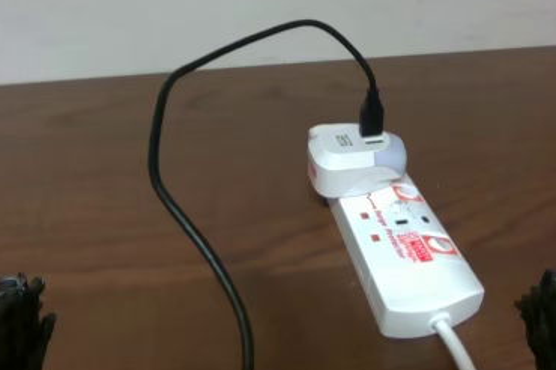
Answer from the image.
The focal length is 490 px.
How far from the camera would you say the white adapter at x=356, y=163 is? A rough figure will do. Use a full sentence.
=> The range from the camera to the white adapter at x=356, y=163 is 339 mm.
Tell me how wide the white adapter at x=356, y=163 is. A rough figure will do. Use a full sentence.
=> The width of the white adapter at x=356, y=163 is 68 mm.
